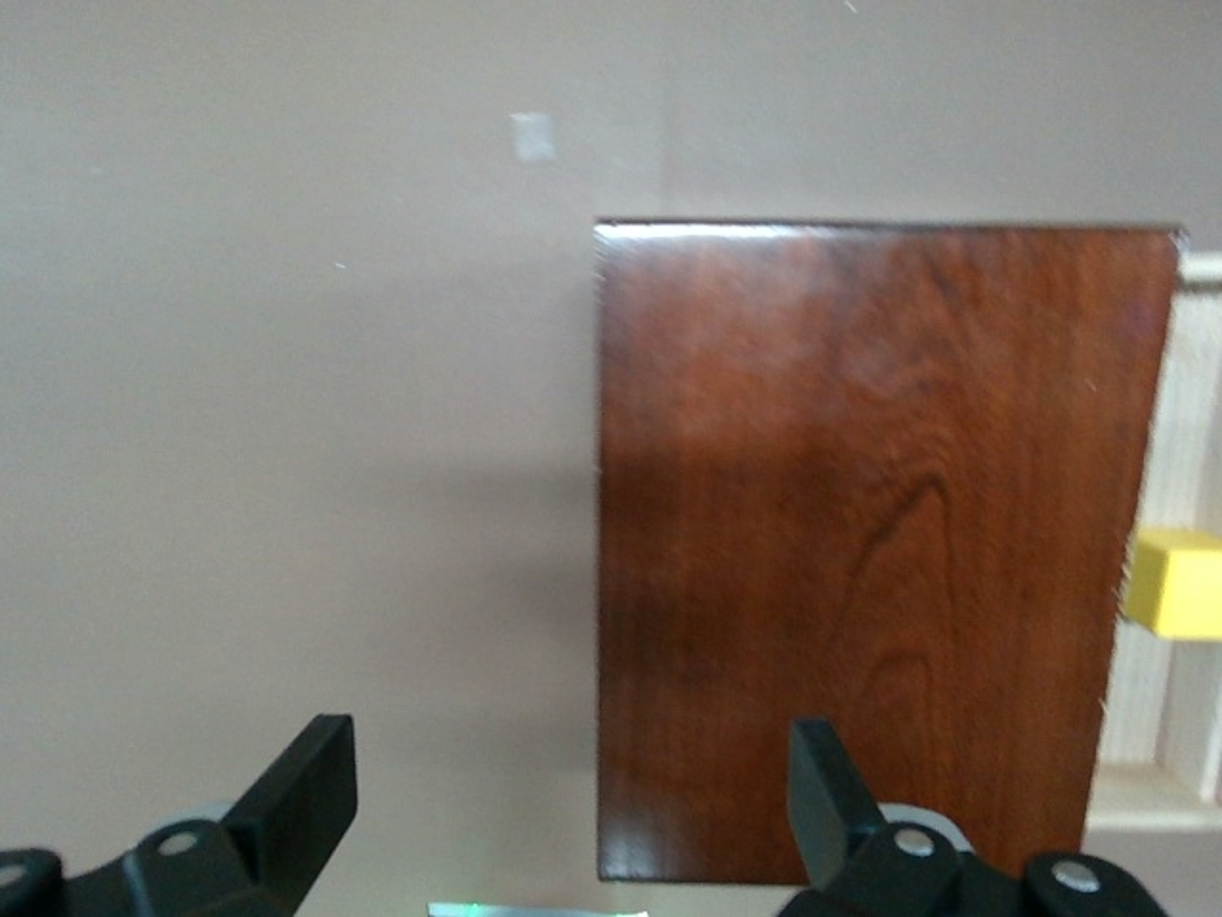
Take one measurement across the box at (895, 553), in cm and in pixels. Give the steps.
Real span: about 25.0 cm
Edges: (600, 551), (1124, 556)
Span in the image = sqrt((1124 - 600)^2 + (556 - 551)^2) = 524 px
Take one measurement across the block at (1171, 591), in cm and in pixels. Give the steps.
Real span: about 6.5 cm
Edges: (1171, 528), (1171, 640)
Span in the image = 640 - 528 = 112 px
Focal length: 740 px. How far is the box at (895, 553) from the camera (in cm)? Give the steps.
Depth = focal length * real span / span in the image = 740 * 25.0 / 524 = 35.3 cm
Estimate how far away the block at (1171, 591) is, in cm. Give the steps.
Depth = focal length * real span / span in the image = 740 * 6.5 / 112 = 42.9 cm
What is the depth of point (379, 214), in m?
0.528
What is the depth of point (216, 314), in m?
0.546
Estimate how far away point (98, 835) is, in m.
0.647
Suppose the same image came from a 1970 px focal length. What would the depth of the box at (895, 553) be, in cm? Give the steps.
Depth = focal length * real span / span in the image = 1970 * 25.0 / 524 = 94.0 cm
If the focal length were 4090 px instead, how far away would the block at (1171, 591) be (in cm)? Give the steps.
Depth = focal length * real span / span in the image = 4090 * 6.5 / 112 = 237.4 cm
